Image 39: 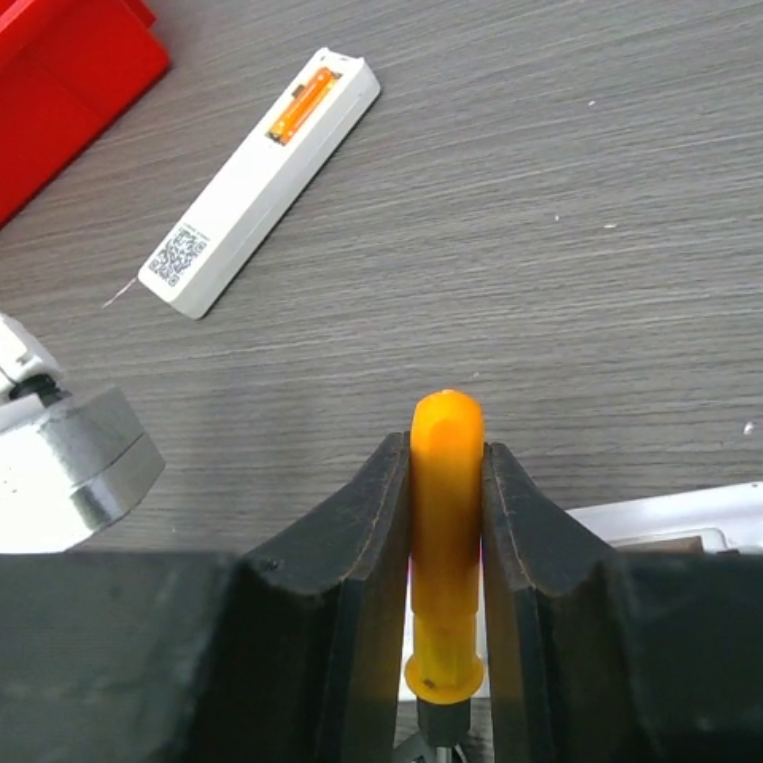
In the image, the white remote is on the left.
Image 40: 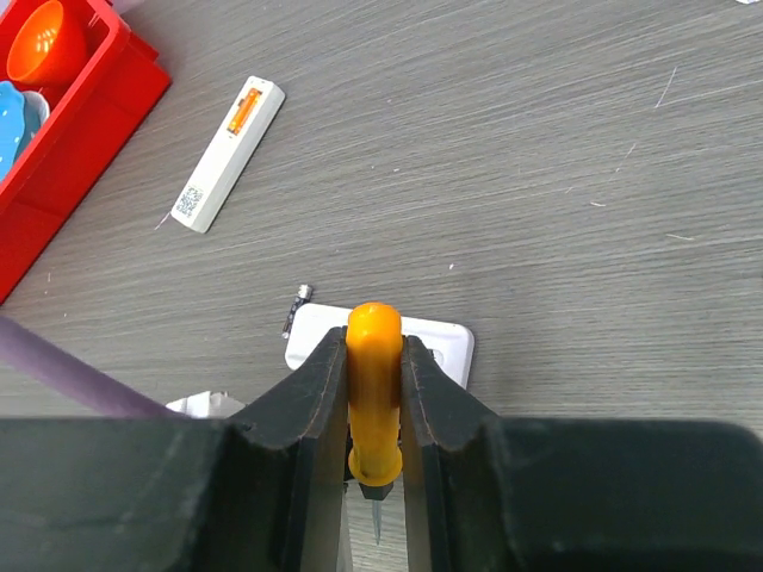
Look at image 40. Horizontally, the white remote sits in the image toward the left.
